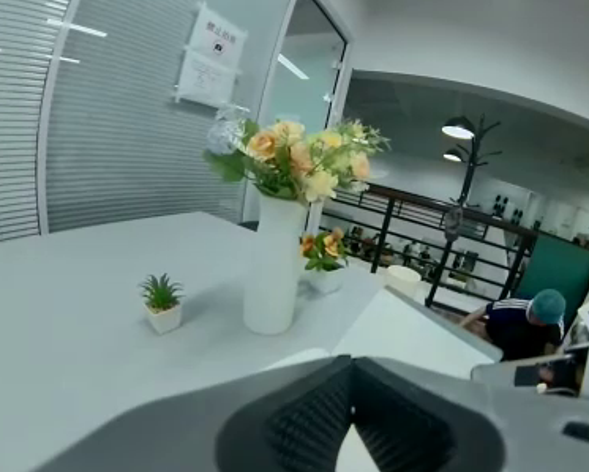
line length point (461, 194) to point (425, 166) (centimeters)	346
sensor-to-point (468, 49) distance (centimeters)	142
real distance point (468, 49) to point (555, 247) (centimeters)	194
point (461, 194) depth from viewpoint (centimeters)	148
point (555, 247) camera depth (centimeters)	121
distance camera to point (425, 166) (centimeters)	438
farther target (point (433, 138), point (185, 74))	point (433, 138)
